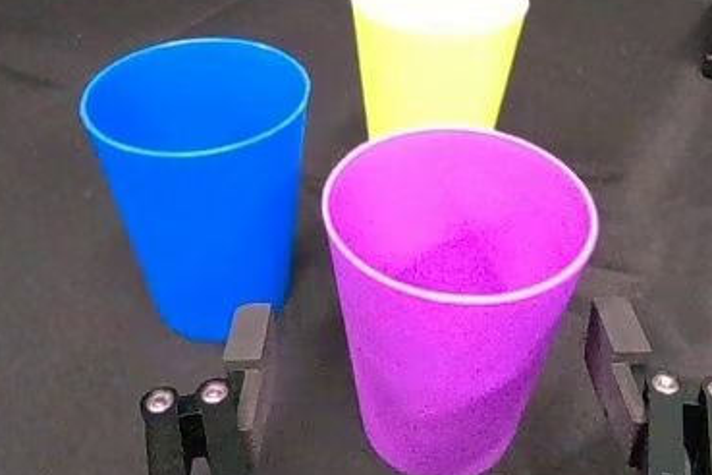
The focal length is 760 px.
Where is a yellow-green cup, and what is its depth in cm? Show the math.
Location: (456, 64)
Edges: (357, 53), (518, 37)
Size in pixels = √((518 − 357)² + (53 − 37)²) = 162 px
Physical size ≈ 5.7 cm
Distance = focal length × physical size / size in pixels = 760 × 5.7 / 162 = 26.7 cm
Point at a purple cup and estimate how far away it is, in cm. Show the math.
Location: (464, 232)
Edges: (443, 128), (505, 451)
Size in pixels = √((505 − 443)² + (451 − 128)²) = 329 px
Physical size ≈ 8.9 cm
Distance = focal length × physical size / size in pixels = 760 × 8.9 / 329 = 20.6 cm
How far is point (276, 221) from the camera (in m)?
0.221
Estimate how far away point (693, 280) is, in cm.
27.2
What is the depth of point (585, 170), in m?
0.326
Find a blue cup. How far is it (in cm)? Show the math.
Location: (193, 122)
Edges: (173, 43), (277, 305)
Size in pixels = √((277 − 173)² + (305 − 43)²) = 282 px
Physical size ≈ 8.9 cm
Distance = focal length × physical size / size in pixels = 760 × 8.9 / 282 = 24.0 cm
